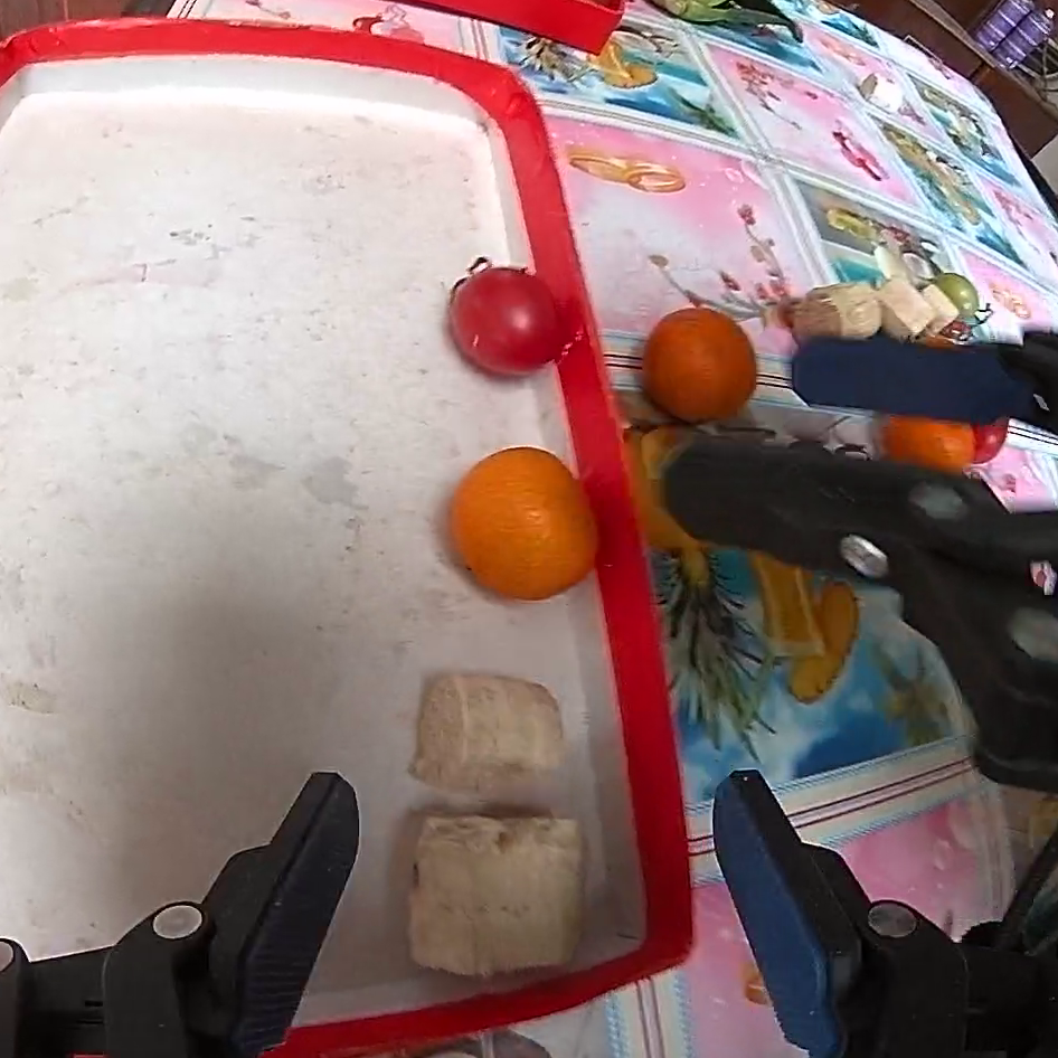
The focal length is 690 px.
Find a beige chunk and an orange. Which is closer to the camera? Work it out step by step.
Beige chunk: at (497, 887), depth ≈ 11.8 cm
Orange: at (521, 519), depth ≈ 14.5 cm
Compare the depths: 11.8 < 14.5
Answer: beige chunk
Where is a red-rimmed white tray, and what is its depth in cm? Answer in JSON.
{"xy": [142, 417], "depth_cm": 14.5}
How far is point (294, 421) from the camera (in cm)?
16.0
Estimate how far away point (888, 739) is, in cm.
20.0
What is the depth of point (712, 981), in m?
0.158
